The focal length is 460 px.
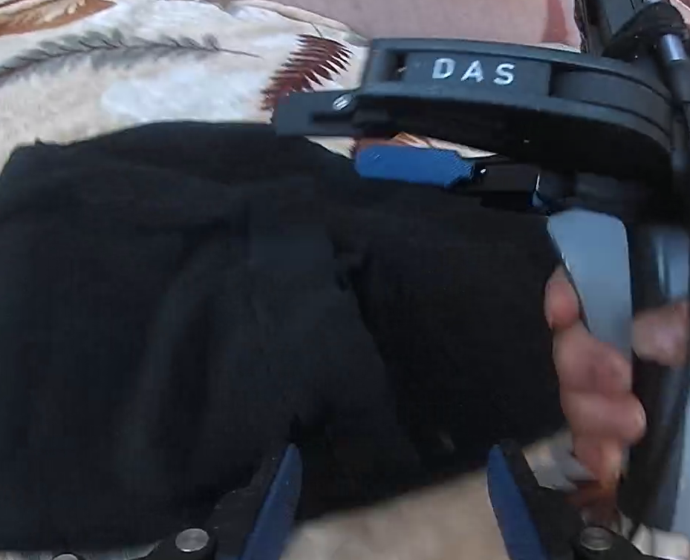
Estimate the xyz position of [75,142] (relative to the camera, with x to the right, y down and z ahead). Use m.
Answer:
(-0.154, -0.082, 0.219)

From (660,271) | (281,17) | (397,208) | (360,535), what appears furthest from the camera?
(281,17)

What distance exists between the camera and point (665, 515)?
10.2 centimetres

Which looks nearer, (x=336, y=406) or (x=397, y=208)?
(x=336, y=406)

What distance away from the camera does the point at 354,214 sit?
0.268m

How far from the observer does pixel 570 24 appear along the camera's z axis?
637mm

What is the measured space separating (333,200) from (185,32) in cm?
23.8

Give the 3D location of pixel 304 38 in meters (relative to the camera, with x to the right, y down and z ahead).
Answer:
(-0.047, -0.253, 0.430)

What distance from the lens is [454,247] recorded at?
0.904ft

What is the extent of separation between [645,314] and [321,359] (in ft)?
0.416

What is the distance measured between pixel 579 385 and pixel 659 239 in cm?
5.2

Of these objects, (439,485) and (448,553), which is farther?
(439,485)

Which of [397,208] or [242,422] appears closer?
[242,422]

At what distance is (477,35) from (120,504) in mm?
645

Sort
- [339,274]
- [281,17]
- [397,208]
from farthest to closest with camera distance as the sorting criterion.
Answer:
[281,17]
[397,208]
[339,274]

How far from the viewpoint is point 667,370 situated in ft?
0.356

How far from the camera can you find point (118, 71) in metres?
0.273

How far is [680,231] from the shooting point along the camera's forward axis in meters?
0.107

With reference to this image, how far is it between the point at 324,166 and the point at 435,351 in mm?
126

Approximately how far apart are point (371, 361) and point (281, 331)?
42 mm

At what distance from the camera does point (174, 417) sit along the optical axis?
0.154 m

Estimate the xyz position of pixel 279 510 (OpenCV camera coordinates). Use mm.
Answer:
(-16, 51, 91)

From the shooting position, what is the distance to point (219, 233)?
0.707 ft
